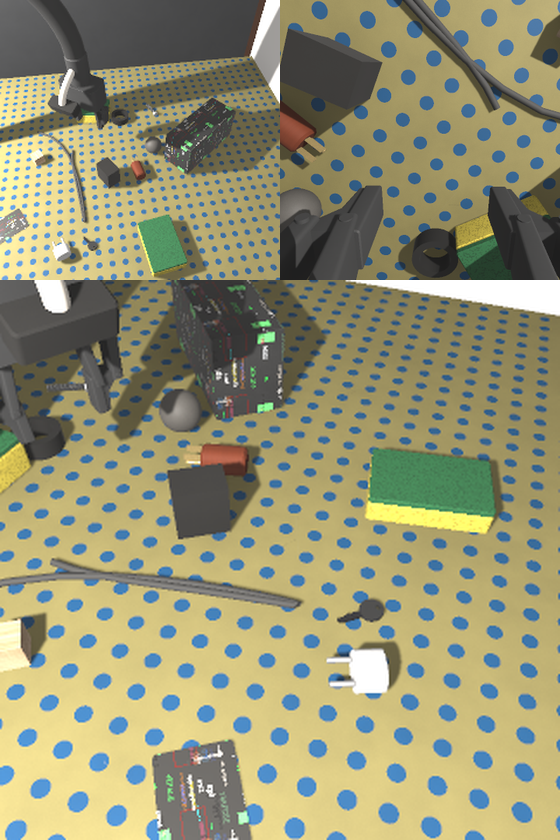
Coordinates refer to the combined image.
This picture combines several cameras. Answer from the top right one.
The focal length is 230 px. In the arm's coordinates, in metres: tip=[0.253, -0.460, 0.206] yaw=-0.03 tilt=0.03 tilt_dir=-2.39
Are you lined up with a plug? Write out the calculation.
Plug: at (285, 127)
Going straight down, the gripper lands at: (439, 135)
Error right in the picture ≈ -0.122 m
Error up in the picture ≈ 0.012 m
Picture right, in the arm's axes = (cos(yaw), sin(yaw)) = (cos(-0.03), sin(-0.03)) = (1.000, -0.030)
Picture up, in the arm's axes = (-sin(yaw), cos(yaw)) = (0.030, 1.000)
Move = error right × picture right + error up × picture up = -0.122 × (1.000, -0.030) + 0.012 × (0.030, 1.000) = (-0.122, 0.016) m
New position = tip + move = (0.253, -0.460) + (-0.122, 0.016) = (0.131, -0.444) m
Length of the move = √((-0.122)² + 0.016²) = 0.123 m
Lined up (within 0.02 m)? 0.123 ≥ 0.02, so no
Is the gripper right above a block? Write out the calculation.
Block: at (327, 69)
Going straight down, the gripper lands at: (439, 135)
Error right in the picture ≈ -0.071 m
Error up in the picture ≈ 0.058 m
Picture right, in the arm's axes = (cos(yaw), sin(yaw)) = (cos(-0.03), sin(-0.03)) = (1.000, -0.030)
Picture up, in the arm's axes = (-sin(yaw), cos(yaw)) = (0.030, 1.000)
Move = error right × picture right + error up × picture up = -0.071 × (1.000, -0.030) + 0.058 × (0.030, 1.000) = (-0.069, 0.060) m
New position = tip + move = (0.253, -0.460) + (-0.069, 0.060) = (0.184, -0.400) m
Length of the move = √((-0.069)² + 0.060²) = 0.091 m
Lined up (within 0.02 m)? 0.091 ≥ 0.02, so no
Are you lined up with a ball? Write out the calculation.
Ball: at (292, 208)
Going straight down, the gripper lands at: (439, 135)
Error right in the picture ≈ -0.123 m
Error up in the picture ≈ -0.056 m
Picture right, in the arm's axes = (cos(yaw), sin(yaw)) = (cos(-0.03), sin(-0.03)) = (1.000, -0.030)
Picture up, in the arm's axes = (-sin(yaw), cos(yaw)) = (0.030, 1.000)
Move = error right × picture right + error up × picture up = -0.123 × (1.000, -0.030) + (-0.056) × (0.030, 1.000) = (-0.125, -0.052) m
New position = tip + move = (0.253, -0.460) + (-0.125, -0.052) = (0.128, -0.512) m
Length of the move = √((-0.125)² + (-0.052)²) = 0.135 m
Lined up (within 0.02 m)? 0.135 ≥ 0.02, so no
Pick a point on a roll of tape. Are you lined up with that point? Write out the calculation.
Roll of tape: at (435, 263)
Going straight down, the gripper lands at: (439, 135)
Error right in the picture ≈ -0.003 m
Error up in the picture ≈ -0.142 m
Picture right, in the arm's axes = (cos(yaw), sin(yaw)) = (cos(-0.03), sin(-0.03)) = (1.000, -0.030)
Picture up, in the arm's axes = (-sin(yaw), cos(yaw)) = (0.030, 1.000)
Move = error right × picture right + error up × picture up = -0.003 × (1.000, -0.030) + (-0.142) × (0.030, 1.000) = (-0.007, -0.142) m
New position = tip + move = (0.253, -0.460) + (-0.007, -0.142) = (0.246, -0.602) m
Length of the move = √((-0.007)² + (-0.142)²) = 0.142 m
Lined up (within 0.02 m)? 0.142 ≥ 0.02, so no
